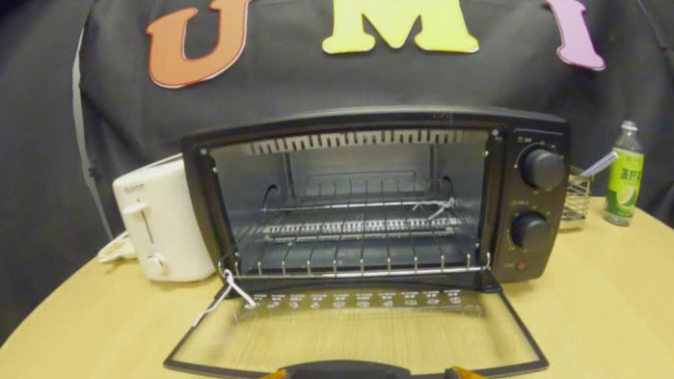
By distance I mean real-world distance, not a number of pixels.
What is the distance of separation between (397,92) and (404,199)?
1.126 ft

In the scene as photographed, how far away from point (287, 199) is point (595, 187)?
2.450 ft

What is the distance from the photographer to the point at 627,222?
36.7cm

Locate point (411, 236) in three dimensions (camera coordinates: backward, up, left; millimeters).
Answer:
(-315, -54, -76)

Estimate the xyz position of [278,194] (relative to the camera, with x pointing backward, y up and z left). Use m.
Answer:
(-0.420, -0.005, 0.078)

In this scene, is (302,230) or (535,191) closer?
(535,191)

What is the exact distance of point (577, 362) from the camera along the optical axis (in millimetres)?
155

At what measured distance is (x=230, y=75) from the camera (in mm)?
660

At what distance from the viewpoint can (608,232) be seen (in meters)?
0.357

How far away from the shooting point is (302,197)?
1.500 ft

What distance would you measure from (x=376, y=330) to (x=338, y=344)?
0.115 feet

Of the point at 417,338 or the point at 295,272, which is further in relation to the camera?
the point at 295,272

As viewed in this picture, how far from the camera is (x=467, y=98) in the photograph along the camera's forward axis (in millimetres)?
625

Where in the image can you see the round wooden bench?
(642,327)

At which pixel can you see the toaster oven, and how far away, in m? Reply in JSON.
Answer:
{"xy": [377, 197], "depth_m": 0.433}

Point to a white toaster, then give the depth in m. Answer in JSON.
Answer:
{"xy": [162, 221], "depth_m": 0.308}

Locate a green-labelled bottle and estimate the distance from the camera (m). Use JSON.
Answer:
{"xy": [624, 175], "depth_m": 0.357}

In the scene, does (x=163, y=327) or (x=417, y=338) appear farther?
(x=163, y=327)

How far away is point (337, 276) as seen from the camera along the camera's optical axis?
272mm

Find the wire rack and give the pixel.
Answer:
[353,226]

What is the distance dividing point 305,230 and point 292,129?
151 mm

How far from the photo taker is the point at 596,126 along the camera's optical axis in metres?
0.598

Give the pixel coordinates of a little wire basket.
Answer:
(577, 200)
